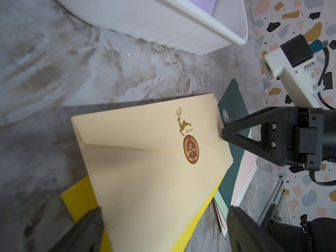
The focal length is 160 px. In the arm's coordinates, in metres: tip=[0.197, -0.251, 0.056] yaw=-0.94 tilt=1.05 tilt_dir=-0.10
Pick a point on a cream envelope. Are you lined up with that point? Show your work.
Cream envelope: pixel (150, 170)
Where the gripper would land, going straight down: (131, 207)
Error right in the image ≈ 0.018 m
Error up in the image ≈ 0.023 m
Image right, in the arm's axes = (cos(yaw), sin(yaw)) = (cos(-0.94), sin(-0.94)) = (0.590, -0.808)
Image up, in the arm's axes = (-sin(yaw), cos(yaw)) = (0.808, 0.590)
Move = error right · image right + error up · image up = 0.018 · (0.590, -0.808) + 0.023 · (0.808, 0.590) = (0.029, -0.001) m
New position = tip + move = (0.197, -0.251) + (0.029, -0.001) = (0.226, -0.252) m
Length of the move = √(0.029² + (-0.001)²) = 0.029 m
Lined up (within 0.02 m)? 0.029 ≥ 0.02, so no
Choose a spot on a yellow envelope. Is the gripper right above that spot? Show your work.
Yellow envelope: pixel (79, 196)
Where the gripper would land, going straight down: (131, 207)
Error right in the image ≈ -0.032 m
Error up in the image ≈ 0.010 m
Image right, in the arm's axes = (cos(yaw), sin(yaw)) = (cos(-0.94), sin(-0.94)) = (0.590, -0.808)
Image up, in the arm's axes = (-sin(yaw), cos(yaw)) = (0.808, 0.590)
Move = error right · image right + error up · image up = -0.032 · (0.590, -0.808) + 0.010 · (0.808, 0.590) = (-0.011, 0.032) m
New position = tip + move = (0.197, -0.251) + (-0.011, 0.032) = (0.186, -0.219) m
Length of the move = √((-0.011)² + 0.032²) = 0.034 m
Lined up (within 0.02 m)? 0.034 ≥ 0.02, so no
